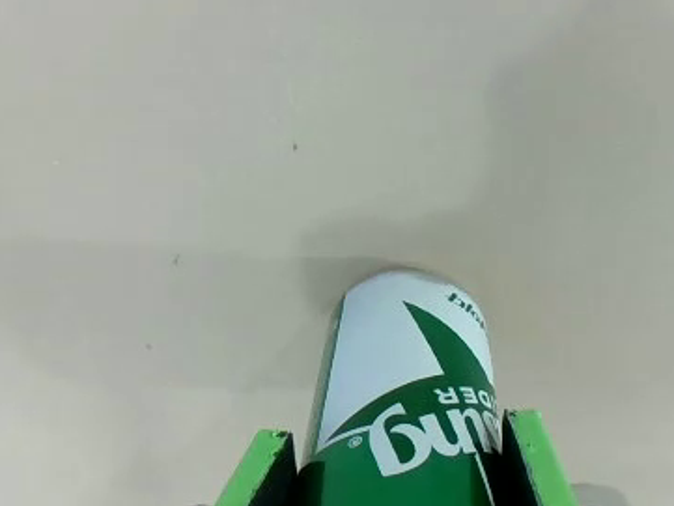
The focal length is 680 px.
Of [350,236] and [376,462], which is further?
[350,236]

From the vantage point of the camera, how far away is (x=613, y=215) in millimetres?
192

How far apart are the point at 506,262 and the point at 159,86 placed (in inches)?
4.69

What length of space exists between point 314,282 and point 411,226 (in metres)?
0.037

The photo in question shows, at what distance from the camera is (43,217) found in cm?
22.3

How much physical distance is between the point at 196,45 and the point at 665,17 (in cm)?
13.5

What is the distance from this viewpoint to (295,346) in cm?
22.8

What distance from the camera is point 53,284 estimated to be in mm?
234

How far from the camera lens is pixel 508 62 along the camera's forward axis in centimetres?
17.8

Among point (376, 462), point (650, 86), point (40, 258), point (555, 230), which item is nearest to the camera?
point (376, 462)

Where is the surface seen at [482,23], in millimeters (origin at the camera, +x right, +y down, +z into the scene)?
(40, -63, 175)

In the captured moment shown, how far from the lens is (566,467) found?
0.234m

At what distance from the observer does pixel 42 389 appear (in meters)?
0.257

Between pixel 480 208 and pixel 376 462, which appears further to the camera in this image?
pixel 480 208

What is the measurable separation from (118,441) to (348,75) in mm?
175

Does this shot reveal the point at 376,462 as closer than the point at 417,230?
Yes

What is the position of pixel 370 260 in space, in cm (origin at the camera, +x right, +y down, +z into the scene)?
(1.0, 0.2, 21.0)

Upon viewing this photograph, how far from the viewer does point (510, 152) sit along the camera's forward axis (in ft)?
0.619

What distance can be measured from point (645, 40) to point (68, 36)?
6.80 inches

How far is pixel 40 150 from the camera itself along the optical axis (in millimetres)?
212

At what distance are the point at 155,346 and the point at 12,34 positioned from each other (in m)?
0.120

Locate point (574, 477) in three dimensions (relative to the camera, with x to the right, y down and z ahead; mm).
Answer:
(89, 85, 235)

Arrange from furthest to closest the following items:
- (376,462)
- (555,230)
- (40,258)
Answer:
(40,258) > (555,230) > (376,462)
